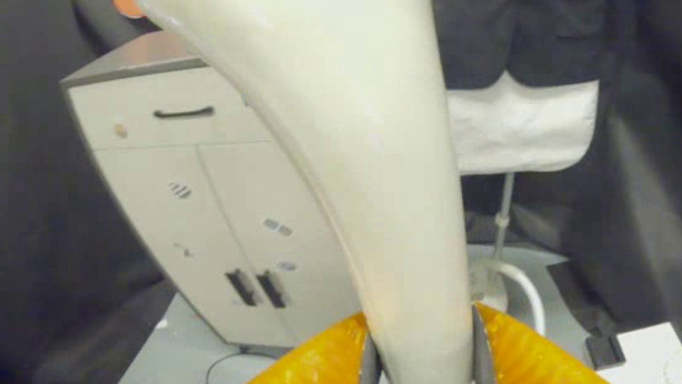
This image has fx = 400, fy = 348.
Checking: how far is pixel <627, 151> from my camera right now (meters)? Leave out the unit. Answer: 0.491
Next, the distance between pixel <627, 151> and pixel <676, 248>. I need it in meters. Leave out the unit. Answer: 0.205
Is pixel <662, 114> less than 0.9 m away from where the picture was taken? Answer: Yes.
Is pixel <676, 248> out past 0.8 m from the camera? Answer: No.
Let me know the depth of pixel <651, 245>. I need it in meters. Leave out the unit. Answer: 0.483
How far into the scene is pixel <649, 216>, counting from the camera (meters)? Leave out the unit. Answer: 0.483
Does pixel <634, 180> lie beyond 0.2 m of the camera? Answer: Yes.
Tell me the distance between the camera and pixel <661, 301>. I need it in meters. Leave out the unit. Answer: 0.471
